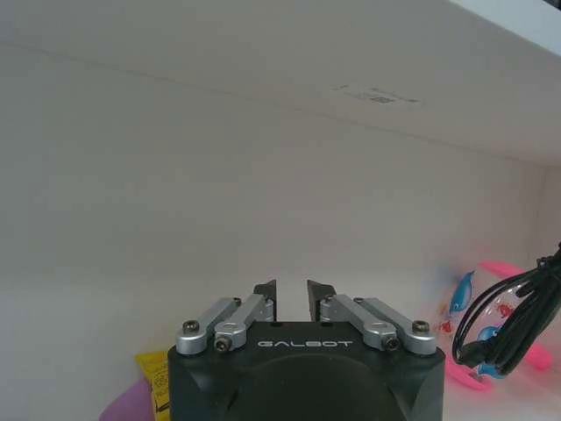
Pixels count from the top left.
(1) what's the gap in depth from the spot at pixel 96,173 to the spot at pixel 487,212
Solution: approximately 9.3 in
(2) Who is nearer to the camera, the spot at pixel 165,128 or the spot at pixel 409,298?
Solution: the spot at pixel 165,128
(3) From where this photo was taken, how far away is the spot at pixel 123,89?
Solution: approximately 12.3 in
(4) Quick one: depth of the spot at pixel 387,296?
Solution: approximately 19.0 in
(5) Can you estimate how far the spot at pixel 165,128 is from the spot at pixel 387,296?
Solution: approximately 14.3 in
